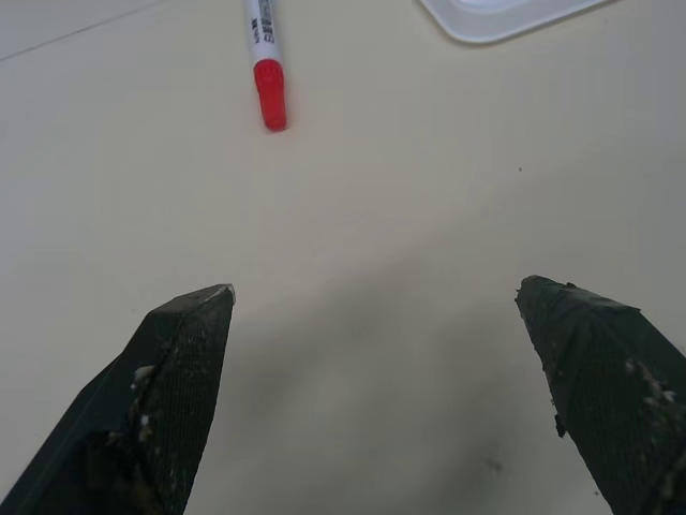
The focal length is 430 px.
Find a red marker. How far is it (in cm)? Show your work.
Position in the image: (265, 54)
Endpoints: (253, 66), (280, 62)
Apparent size = sqrt((280 - 253)^2 + (66 - 62)^2) = 27 px
True size: about 1.3 cm
Distance = focal length * true size / apparent size = 430 * 1.3 / 27 = 20.7 cm
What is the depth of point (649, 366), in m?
0.062
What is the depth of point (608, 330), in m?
0.070
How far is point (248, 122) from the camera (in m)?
0.201
